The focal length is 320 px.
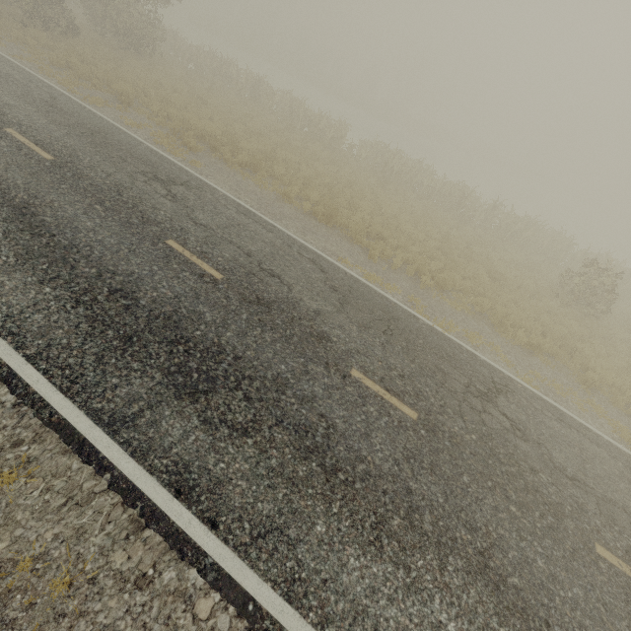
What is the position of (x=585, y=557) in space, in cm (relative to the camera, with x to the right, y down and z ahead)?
(436, 392, 511)

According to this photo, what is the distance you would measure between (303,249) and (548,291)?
12.8 metres

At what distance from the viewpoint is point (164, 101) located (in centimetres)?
1472

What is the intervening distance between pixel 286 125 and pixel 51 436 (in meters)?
21.1

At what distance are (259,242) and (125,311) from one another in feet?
13.8

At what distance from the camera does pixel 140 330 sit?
17.5 feet

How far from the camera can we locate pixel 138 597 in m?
3.27

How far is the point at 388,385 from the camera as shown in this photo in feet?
20.9

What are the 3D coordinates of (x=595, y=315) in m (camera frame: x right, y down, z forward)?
(13.32, -0.02, 15.03)

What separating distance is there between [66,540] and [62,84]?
16474mm

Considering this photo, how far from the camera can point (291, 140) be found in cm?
1841

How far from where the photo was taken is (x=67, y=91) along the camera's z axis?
40.2 feet

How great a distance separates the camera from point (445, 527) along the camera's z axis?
15.3 ft

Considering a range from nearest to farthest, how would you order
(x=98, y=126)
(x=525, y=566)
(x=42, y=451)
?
(x=42, y=451), (x=525, y=566), (x=98, y=126)

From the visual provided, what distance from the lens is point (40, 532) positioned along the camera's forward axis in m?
3.37

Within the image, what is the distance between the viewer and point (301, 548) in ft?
12.8

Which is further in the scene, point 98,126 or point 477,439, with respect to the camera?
point 98,126

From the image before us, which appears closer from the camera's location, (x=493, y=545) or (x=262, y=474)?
(x=262, y=474)

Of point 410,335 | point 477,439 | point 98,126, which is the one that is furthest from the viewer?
point 98,126

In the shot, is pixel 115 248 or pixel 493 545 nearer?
pixel 493 545
